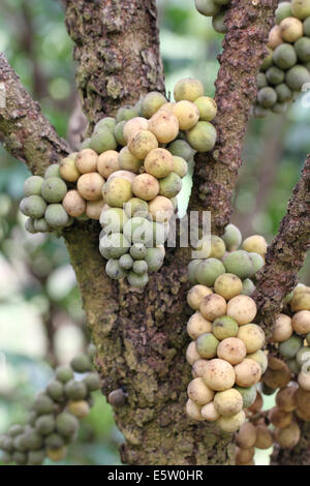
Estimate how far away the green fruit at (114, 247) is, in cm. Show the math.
Edge pixels: (99, 246), (130, 246)
Real size ≈ 3.0 cm
Apparent size = 130 - 99 = 31 px
Focal length ≈ 1170 px
Depth = focal length · real size / apparent size = 1170 · 3.0 / 31 = 113.2 cm
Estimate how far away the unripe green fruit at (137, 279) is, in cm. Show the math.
Edge pixels: (127, 280), (148, 280)
Real size ≈ 2.1 cm
Apparent size = 148 - 127 = 21 px
Depth = focal length · real size / apparent size = 1170 · 2.1 / 21 = 117.0 cm
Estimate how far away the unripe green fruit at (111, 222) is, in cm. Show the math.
Edge pixels: (99, 219), (127, 219)
Real size ≈ 2.7 cm
Apparent size = 127 - 99 = 28 px
Depth = focal length · real size / apparent size = 1170 · 2.7 / 28 = 112.8 cm
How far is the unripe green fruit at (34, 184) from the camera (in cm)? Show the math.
Edge pixels: (23, 183), (43, 183)
Real size ≈ 2.0 cm
Apparent size = 43 - 23 = 20 px
Depth = focal length · real size / apparent size = 1170 · 2.0 / 20 = 117.0 cm
